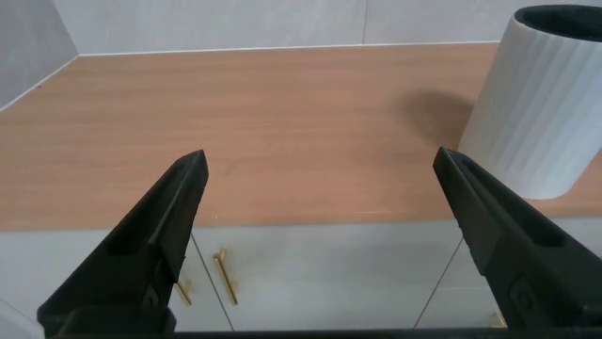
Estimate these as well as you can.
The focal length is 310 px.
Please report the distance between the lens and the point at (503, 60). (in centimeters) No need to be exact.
Around 34 cm.
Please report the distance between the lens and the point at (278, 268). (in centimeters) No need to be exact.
Around 47 cm.
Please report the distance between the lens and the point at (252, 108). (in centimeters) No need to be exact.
Around 59 cm.
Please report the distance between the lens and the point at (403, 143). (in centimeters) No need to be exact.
Around 50 cm.
